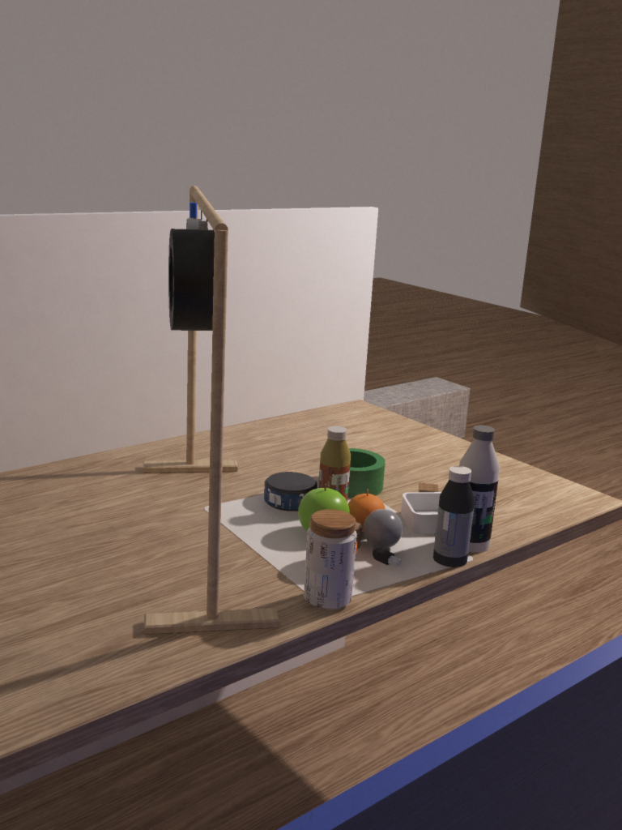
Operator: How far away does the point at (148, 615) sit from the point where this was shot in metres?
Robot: 1.06 metres
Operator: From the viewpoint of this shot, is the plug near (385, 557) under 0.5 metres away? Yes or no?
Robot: No
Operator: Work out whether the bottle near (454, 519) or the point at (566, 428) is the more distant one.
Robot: The point at (566, 428)
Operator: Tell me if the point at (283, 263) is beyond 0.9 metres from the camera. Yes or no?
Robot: Yes
